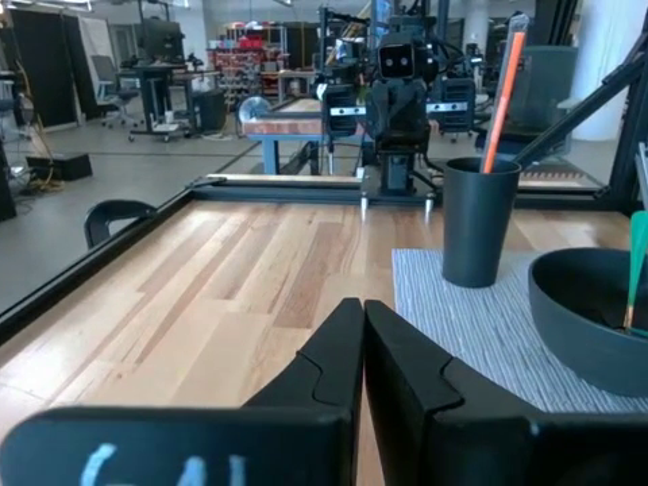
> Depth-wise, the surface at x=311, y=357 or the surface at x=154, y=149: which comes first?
The surface at x=311, y=357 is nearer the lens.
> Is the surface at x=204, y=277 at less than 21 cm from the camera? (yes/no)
no
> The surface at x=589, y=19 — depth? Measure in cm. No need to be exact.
It's about 334 cm away.
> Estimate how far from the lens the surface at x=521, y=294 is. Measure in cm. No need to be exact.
Close to 46 cm.
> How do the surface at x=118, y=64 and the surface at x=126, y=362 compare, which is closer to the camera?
The closer one is the surface at x=126, y=362.
